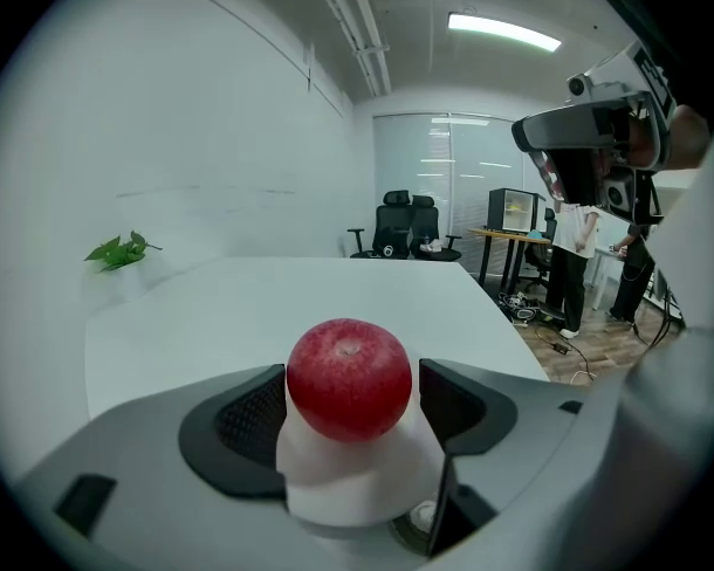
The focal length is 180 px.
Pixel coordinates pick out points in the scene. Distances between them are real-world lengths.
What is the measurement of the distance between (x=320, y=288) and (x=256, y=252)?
0.718m

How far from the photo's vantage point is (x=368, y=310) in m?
0.252

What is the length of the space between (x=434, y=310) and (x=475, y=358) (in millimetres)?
98

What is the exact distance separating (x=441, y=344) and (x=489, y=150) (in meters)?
2.828

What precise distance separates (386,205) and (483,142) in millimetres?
1609

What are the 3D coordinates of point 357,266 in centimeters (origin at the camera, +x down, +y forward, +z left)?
(-5.1, 46.7, -0.2)

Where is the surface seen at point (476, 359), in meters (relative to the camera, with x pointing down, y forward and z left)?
(0.074, 0.149, -0.119)

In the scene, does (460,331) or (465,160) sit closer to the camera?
(460,331)

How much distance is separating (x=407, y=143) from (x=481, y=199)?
47.72 inches

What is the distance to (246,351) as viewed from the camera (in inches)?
6.88

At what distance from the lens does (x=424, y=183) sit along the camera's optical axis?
2058 mm

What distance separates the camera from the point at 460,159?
5.912 ft

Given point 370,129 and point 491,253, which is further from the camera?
point 491,253

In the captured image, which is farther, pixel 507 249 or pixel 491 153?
pixel 507 249

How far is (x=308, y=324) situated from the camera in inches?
8.82

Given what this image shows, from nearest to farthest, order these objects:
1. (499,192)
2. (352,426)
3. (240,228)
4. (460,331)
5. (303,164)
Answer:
(352,426), (460,331), (240,228), (303,164), (499,192)

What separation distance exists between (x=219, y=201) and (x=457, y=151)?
2.593 metres

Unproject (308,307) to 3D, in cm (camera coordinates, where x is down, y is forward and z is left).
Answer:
(3.4, 27.1, 7.6)

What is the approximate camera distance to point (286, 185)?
0.984m

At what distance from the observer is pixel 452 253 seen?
6.339 feet

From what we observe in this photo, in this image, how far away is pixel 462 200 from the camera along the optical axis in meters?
2.009

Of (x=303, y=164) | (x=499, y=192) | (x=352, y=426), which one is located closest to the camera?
(x=352, y=426)

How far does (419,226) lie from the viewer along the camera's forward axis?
2074 mm
